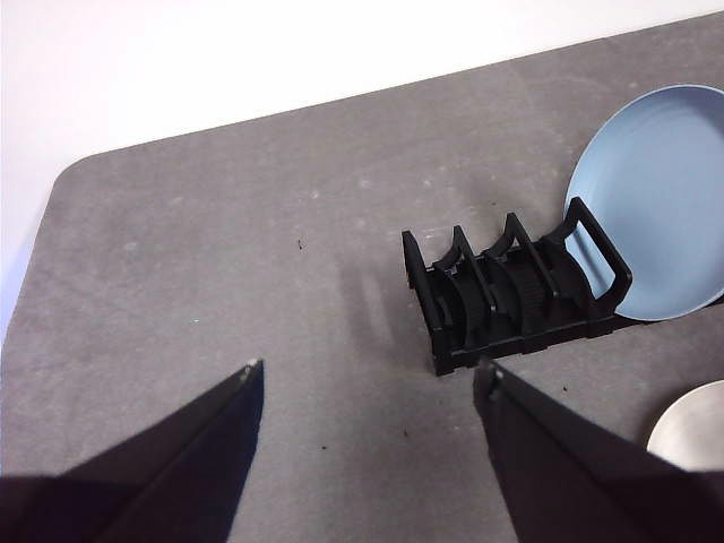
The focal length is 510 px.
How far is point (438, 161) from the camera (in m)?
0.69
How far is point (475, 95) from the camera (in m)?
0.77
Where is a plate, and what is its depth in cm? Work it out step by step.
Pixel: (647, 178)
Edges: (644, 95), (644, 319)
Span in the image = 319 − 95 = 224 px
Actual span ≈ 20.0 cm
Depth = focal length × actual span / span in the image = 510 × 20.0 / 224 = 45.5 cm
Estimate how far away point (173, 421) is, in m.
0.10
